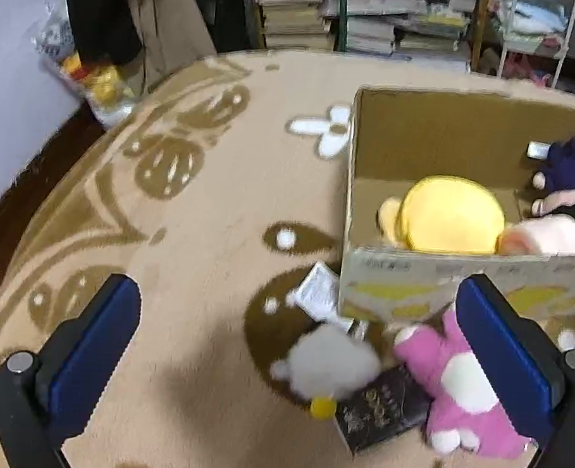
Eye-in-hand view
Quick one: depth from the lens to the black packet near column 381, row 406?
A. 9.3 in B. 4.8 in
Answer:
A
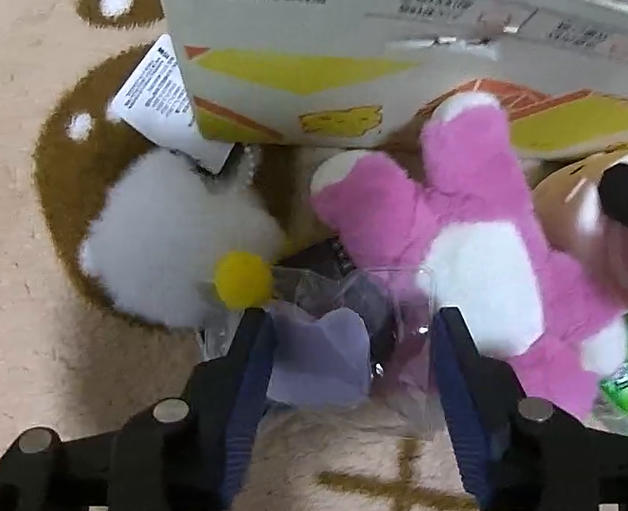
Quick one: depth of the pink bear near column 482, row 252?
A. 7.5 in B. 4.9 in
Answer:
B
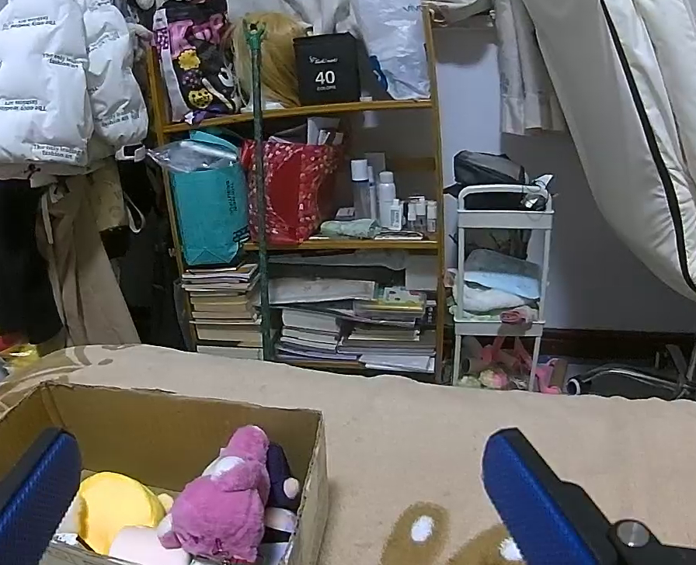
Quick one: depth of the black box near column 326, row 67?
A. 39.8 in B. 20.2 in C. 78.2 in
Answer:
A
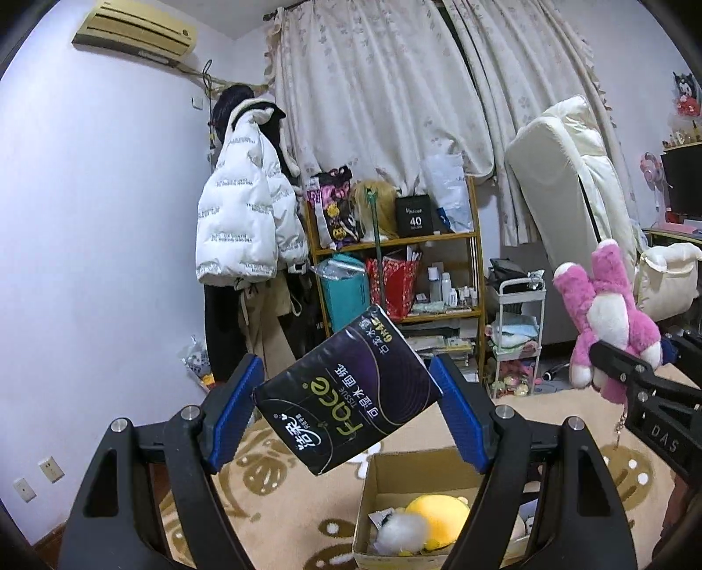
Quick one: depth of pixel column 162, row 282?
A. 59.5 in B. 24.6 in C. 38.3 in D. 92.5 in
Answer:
C
